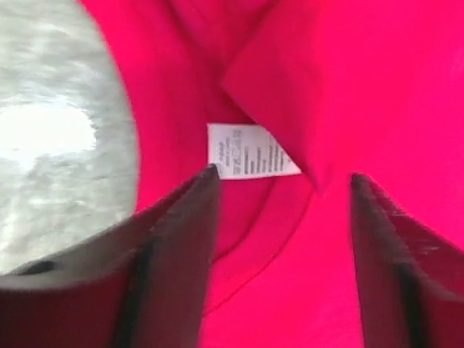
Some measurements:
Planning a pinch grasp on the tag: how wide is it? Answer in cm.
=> Approximately 3.3 cm.
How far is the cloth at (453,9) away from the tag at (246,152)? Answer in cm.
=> Approximately 11.1 cm.
